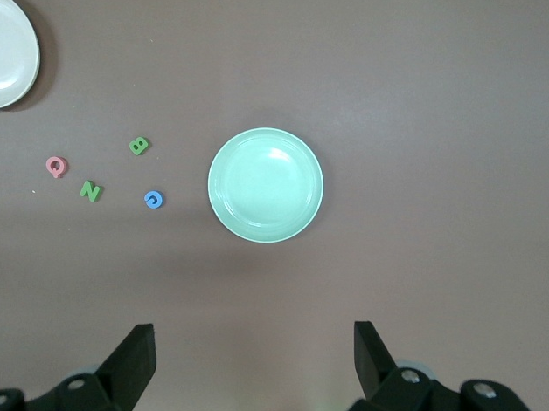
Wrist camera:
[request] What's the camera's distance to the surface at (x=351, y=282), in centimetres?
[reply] About 62.2 centimetres from the camera.
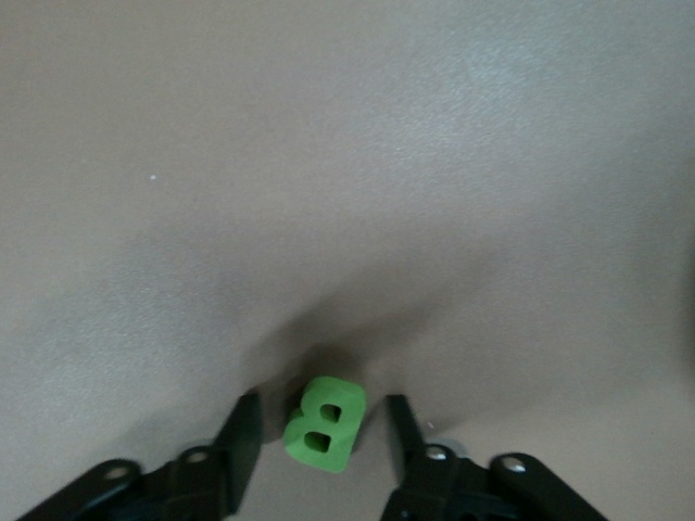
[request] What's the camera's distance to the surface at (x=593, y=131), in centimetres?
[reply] About 13.9 centimetres from the camera.
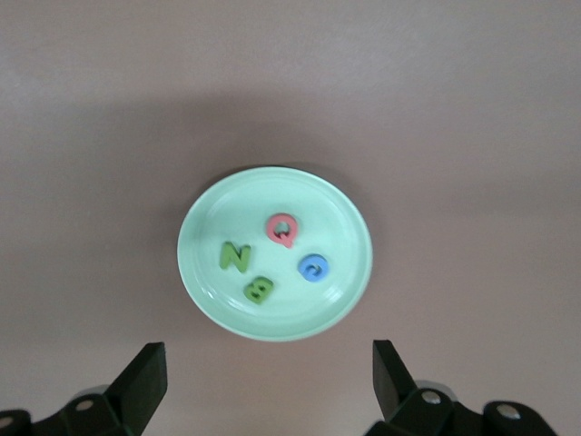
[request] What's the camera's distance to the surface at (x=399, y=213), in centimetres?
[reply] About 36.9 centimetres from the camera.
